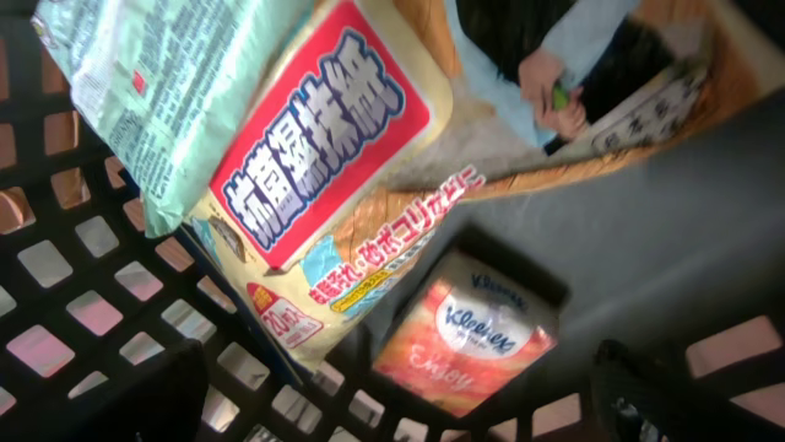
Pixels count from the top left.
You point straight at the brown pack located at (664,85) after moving 58 mm right and 61 mm up.
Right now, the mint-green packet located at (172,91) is 92 mm from the gripper tips.
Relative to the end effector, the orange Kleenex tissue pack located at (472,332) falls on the right.
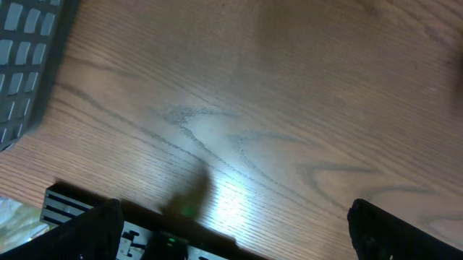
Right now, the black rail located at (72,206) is 365 mm from the gripper tips.
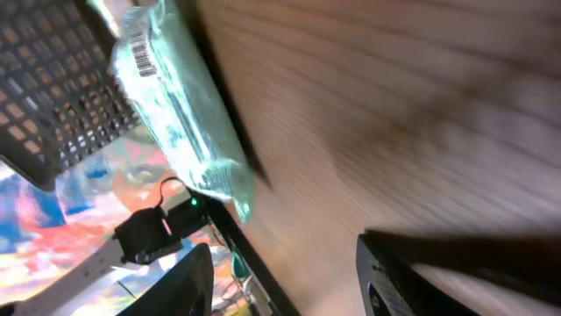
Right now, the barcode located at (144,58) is 99 mm from the gripper tips.
